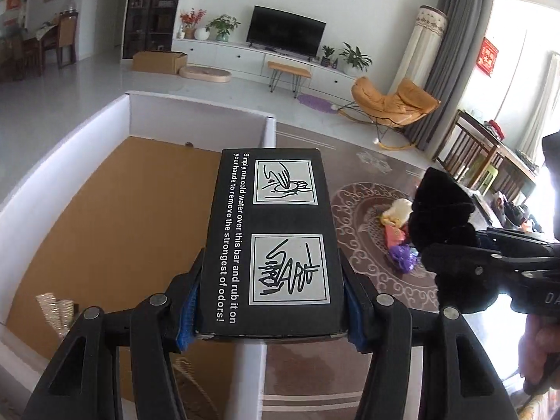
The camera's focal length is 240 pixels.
narrower than 90 mm, the black box seen at x=271, y=241?
=> yes
